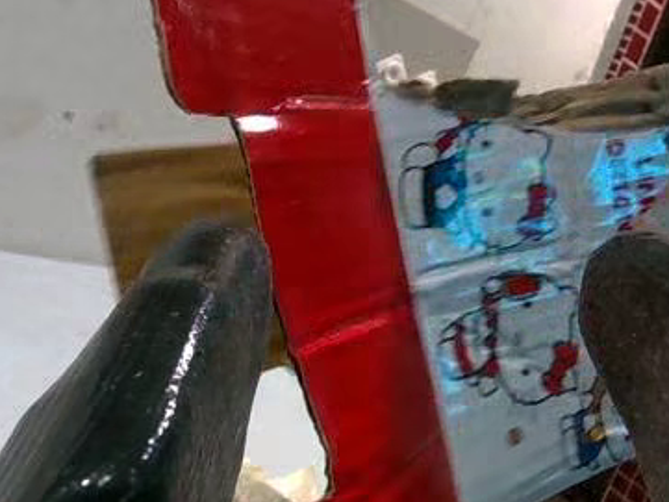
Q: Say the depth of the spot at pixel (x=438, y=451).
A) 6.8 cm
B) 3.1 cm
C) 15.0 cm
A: C) 15.0 cm
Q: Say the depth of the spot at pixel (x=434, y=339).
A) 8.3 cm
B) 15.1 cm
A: B) 15.1 cm
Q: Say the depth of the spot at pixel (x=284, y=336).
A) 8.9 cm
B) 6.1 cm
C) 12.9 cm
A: C) 12.9 cm
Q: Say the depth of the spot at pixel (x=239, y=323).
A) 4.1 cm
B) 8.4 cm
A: B) 8.4 cm
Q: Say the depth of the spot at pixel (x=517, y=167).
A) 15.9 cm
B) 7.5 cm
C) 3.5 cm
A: A) 15.9 cm
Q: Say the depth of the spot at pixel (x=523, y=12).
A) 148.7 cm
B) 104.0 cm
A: B) 104.0 cm
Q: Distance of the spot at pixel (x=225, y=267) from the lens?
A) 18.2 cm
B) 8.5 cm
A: B) 8.5 cm
